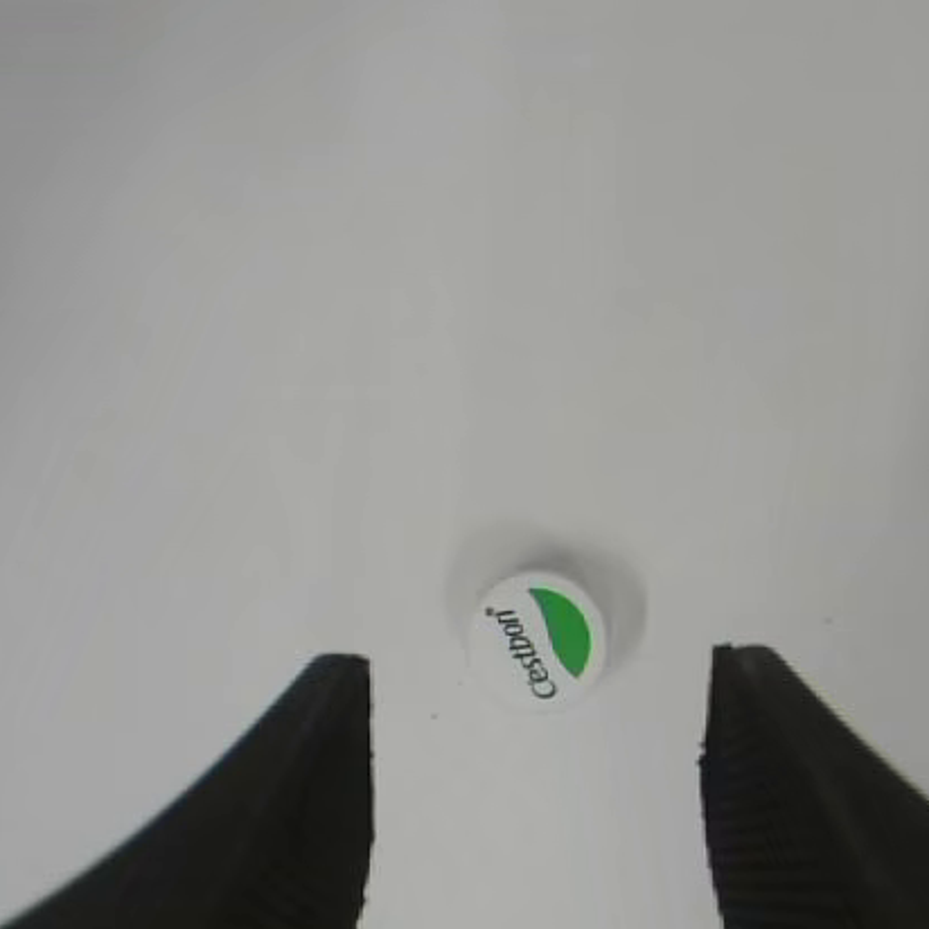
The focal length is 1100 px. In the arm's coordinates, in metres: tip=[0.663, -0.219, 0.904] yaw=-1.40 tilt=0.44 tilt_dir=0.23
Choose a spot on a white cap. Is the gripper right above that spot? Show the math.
White cap: pixel (535, 630)
Going straight down, the gripper lands at: (548, 634)
Error right in the picture ≈ -0.003 m
Error up in the picture ≈ 0.001 m
Picture right, in the arm's axes = (cos(yaw), sin(yaw)) = (cos(-1.40), sin(-1.40)) = (0.170, -0.985)
Picture up, in the arm's axes = (-sin(yaw), cos(yaw)) = (0.985, 0.170)
Move = error right * picture right + error up * picture up = -0.003 * (0.170, -0.985) + 0.001 * (0.985, 0.170) = (0.000, 0.003) m
New position = tip + move = (0.663, -0.219) + (0.000, 0.003) = (0.663, -0.216) m
Length of the move = sqrt(0.000^2 + 0.003^2) = 0.003 m
Lined up (within 0.02 m)? 0.003 < 0.02, so yes
